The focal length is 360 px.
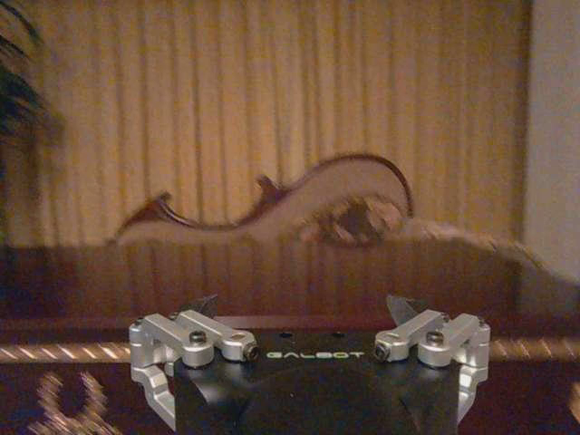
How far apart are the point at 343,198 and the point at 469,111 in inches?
53.52

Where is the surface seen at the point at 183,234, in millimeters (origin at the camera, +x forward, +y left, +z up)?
(1920, 555, -78)

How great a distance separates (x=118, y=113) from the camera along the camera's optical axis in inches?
95.80

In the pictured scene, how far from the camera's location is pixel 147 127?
8.009 feet

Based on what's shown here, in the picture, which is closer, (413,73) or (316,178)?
(316,178)

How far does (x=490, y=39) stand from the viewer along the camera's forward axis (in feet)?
7.732

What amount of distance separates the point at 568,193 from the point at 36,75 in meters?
3.297

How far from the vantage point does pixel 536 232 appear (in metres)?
1.978

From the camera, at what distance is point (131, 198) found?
2.509m

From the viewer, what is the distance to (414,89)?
7.872ft

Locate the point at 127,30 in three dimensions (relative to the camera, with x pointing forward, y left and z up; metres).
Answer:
(2.374, 1.073, 1.283)

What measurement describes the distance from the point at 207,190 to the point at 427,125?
158.2cm

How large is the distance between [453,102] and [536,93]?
0.522 metres

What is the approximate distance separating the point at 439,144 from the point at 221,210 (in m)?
1.580

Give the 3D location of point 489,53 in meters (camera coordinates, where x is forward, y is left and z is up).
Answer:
(2.364, -1.372, 1.119)

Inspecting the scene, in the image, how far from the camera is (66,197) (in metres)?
2.495

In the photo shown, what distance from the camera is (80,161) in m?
2.470

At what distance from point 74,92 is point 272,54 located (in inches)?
54.52

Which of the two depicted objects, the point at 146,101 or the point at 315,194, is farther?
the point at 146,101

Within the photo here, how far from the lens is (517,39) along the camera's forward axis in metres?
2.347
